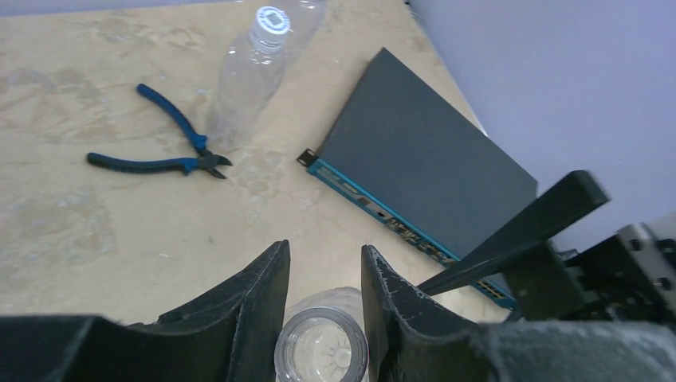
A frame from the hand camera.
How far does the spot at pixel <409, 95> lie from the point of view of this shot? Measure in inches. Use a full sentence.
From the lens, the spot at pixel <409, 95> is about 24.4 in away.

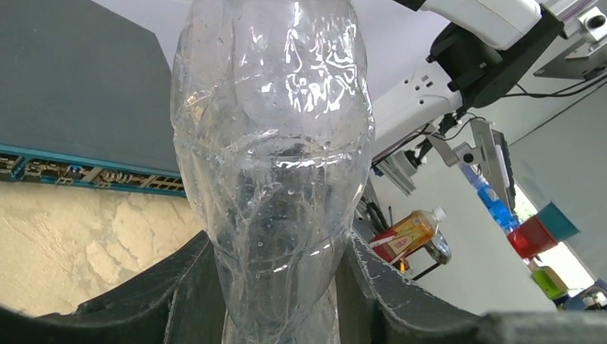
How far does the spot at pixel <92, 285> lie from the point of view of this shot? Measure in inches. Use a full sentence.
From the lens, the spot at pixel <92, 285> is about 13.7 in away.

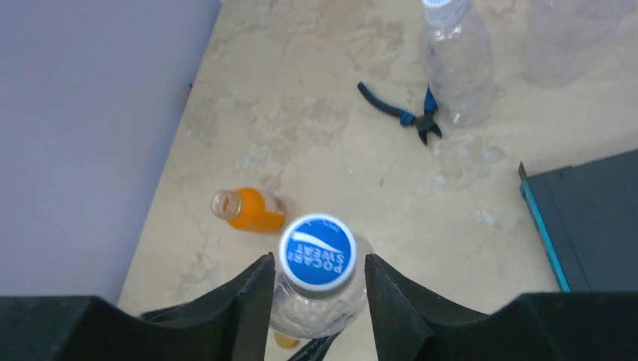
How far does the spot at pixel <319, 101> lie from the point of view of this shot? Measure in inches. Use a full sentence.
From the lens, the spot at pixel <319, 101> is about 21.4 in away.

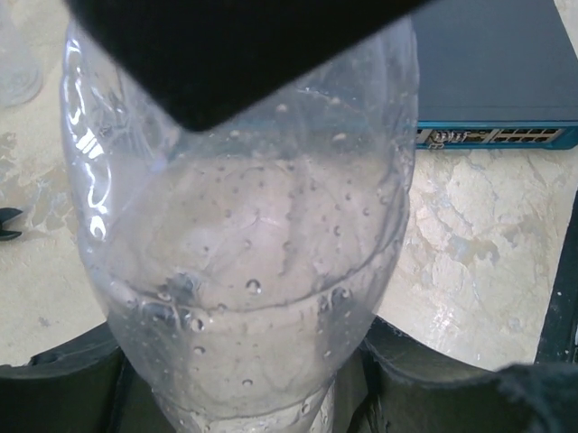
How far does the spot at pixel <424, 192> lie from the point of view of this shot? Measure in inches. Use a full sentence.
From the lens, the spot at pixel <424, 192> is about 14.9 in away.

